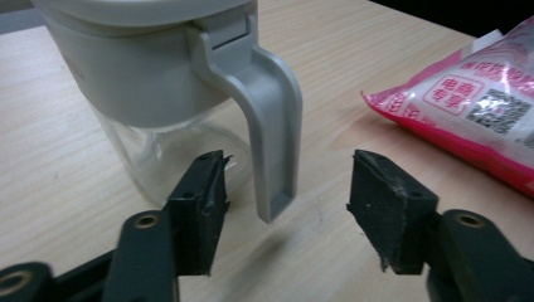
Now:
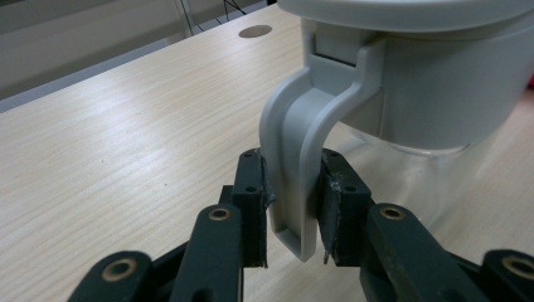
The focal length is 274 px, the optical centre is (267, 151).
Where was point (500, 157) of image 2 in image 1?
hidden
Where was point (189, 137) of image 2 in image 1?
[50, 159]
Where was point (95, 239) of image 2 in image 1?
out of view
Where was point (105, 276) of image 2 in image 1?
on the gripper
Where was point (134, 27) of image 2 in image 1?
out of view
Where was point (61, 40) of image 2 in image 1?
out of view
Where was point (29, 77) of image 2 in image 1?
out of view
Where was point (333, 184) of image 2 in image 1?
on the gripper
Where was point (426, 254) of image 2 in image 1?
on the gripper
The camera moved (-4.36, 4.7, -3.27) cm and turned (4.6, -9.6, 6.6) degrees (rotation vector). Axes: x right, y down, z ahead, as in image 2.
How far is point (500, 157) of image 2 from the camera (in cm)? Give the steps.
Match in image 1: hidden, so can't triangulate
Depth ≈ 16.4 cm
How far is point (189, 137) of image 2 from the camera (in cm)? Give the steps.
Match in image 1: (50, 159)
Lens distortion: small
With the camera's turn undone = (50, 159) rotated by (-4.6, 9.6, -6.6) degrees = (118, 199)
Disparity in x = 118 − 189 = -71 px
Pixels from centre = 118 − 267 = -149 px
Depth = (focal length × move right − pixels from centre × move ahead) / disparity = (274 × (-4.36) − (-149) × (-3.27)) / (-71) = (-1194.64 − 487.23) / (-71) = -1681.87 / (-71) = 23.7 cm
